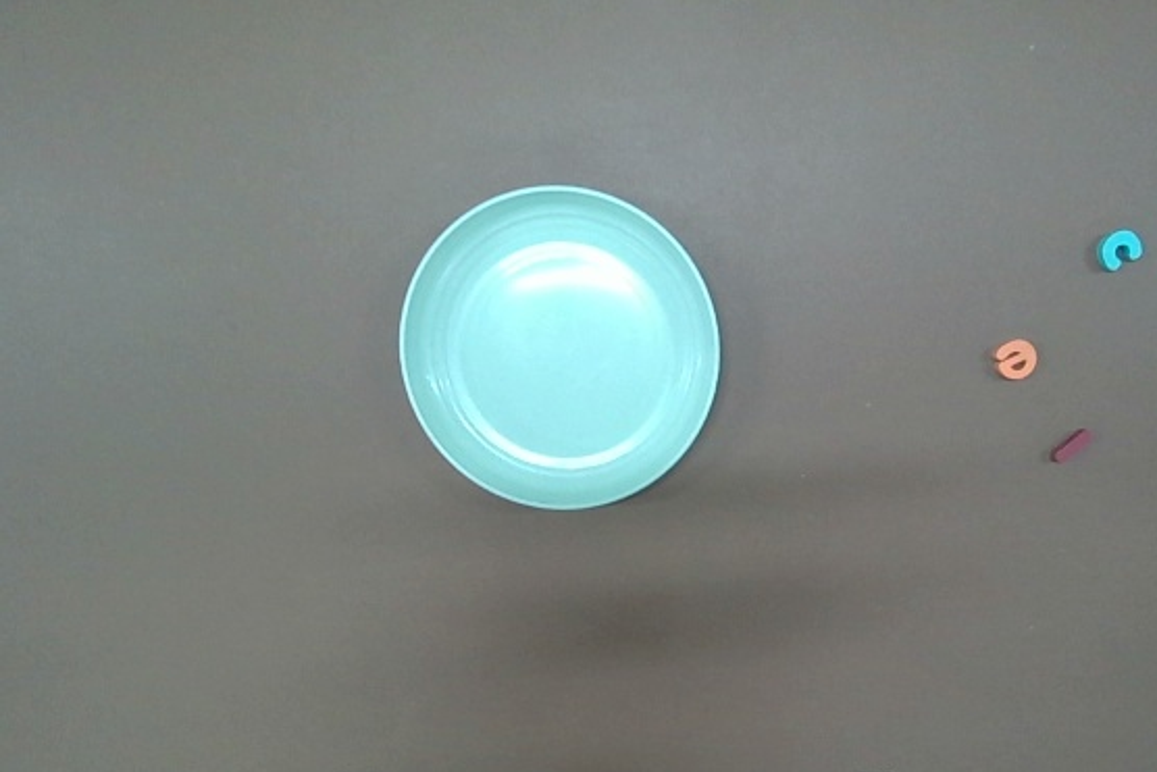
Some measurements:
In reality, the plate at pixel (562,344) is 20 cm wide.
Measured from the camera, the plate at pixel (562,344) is 51 cm away.
